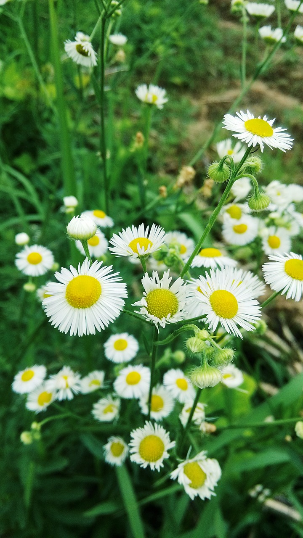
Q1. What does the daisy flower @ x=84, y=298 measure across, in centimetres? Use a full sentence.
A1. The estimated width of the daisy flower @ x=84, y=298 is 1.6 cm.

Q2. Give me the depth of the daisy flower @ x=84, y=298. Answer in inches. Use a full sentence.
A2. In this image, the depth of the daisy flower @ x=84, y=298 is roughly 4.0 in.

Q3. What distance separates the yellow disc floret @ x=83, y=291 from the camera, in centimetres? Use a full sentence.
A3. The camera is separated from the yellow disc floret @ x=83, y=291 by 10.3 cm.

